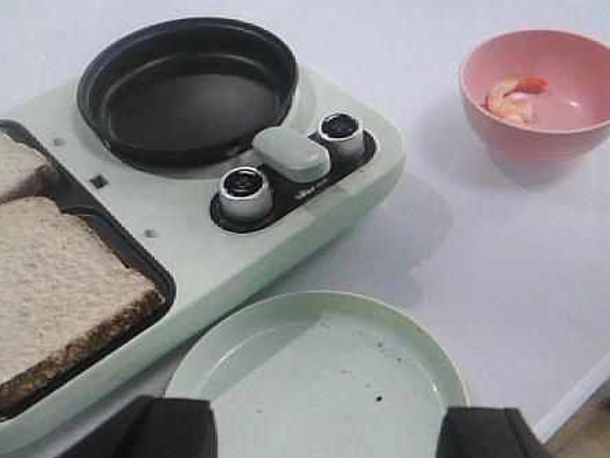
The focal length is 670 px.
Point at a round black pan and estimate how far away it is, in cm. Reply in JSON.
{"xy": [182, 93], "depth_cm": 54.0}
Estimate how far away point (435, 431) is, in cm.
40.6
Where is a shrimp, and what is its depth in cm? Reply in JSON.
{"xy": [510, 96], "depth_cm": 57.8}
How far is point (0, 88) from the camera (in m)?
0.649
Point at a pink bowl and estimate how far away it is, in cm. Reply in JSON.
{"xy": [586, 100], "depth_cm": 56.3}
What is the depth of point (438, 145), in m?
0.571
